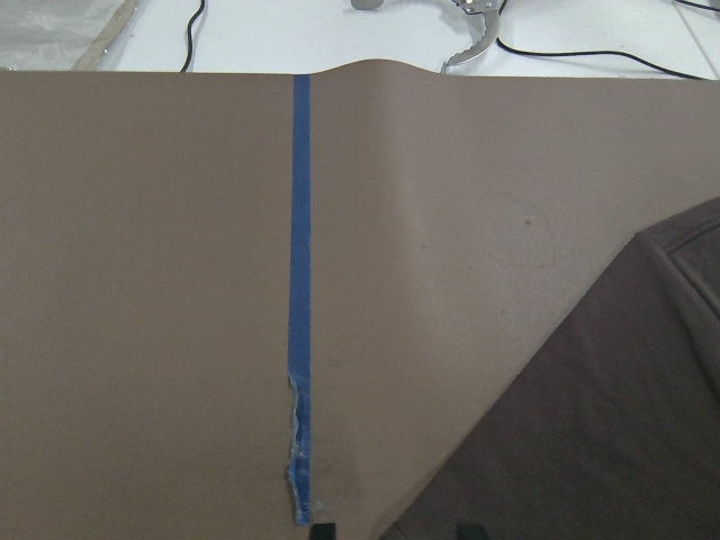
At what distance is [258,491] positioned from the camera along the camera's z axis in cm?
20.6

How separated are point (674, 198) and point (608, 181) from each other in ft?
0.124

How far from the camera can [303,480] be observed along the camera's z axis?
209mm

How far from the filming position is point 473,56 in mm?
487

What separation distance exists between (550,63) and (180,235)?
1.376 ft

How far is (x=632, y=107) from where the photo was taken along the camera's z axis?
1.087ft

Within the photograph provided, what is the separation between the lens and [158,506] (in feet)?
0.659

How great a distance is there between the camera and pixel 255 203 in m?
0.277

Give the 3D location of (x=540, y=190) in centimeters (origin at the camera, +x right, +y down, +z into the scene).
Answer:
(10.1, -4.6, 29.3)

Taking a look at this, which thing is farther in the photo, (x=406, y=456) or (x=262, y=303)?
(x=262, y=303)

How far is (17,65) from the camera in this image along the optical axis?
0.452 m

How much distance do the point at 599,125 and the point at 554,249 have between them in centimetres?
10.3

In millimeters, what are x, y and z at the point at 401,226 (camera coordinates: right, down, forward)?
(21, -24, 275)

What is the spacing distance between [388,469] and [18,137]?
267mm

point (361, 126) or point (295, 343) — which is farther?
point (361, 126)

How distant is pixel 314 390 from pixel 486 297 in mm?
95

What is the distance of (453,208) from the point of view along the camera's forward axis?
0.283 meters

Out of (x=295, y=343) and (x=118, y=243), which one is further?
(x=118, y=243)

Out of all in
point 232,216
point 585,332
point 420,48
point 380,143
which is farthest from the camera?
point 420,48

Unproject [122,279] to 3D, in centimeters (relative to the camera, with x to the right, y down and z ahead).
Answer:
(-11.4, 0.3, 25.0)

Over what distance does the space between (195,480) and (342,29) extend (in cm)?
45.3

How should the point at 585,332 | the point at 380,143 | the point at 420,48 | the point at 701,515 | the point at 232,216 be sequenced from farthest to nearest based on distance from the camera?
the point at 420,48 → the point at 380,143 → the point at 232,216 → the point at 585,332 → the point at 701,515

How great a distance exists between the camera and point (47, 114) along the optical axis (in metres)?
0.300
